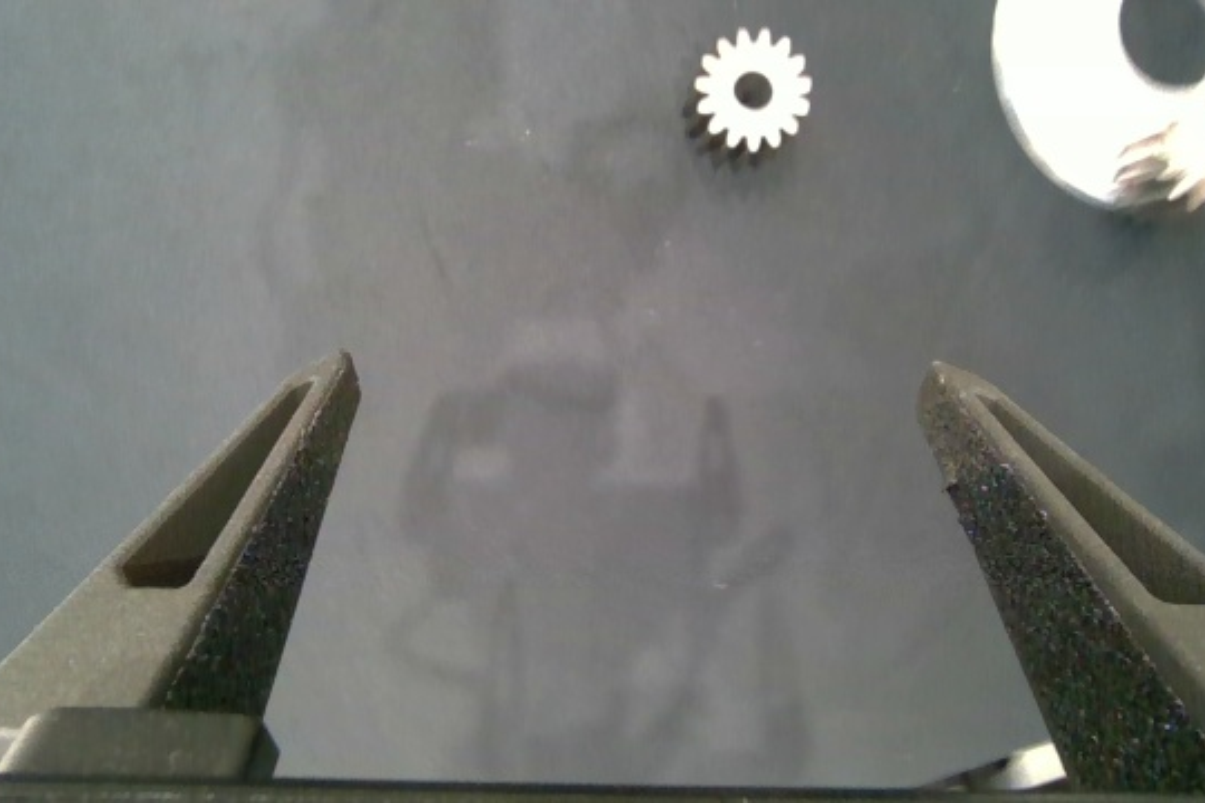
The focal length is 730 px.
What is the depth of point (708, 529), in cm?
29.7
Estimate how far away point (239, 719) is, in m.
0.061
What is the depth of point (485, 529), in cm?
29.1
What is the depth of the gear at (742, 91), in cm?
27.0
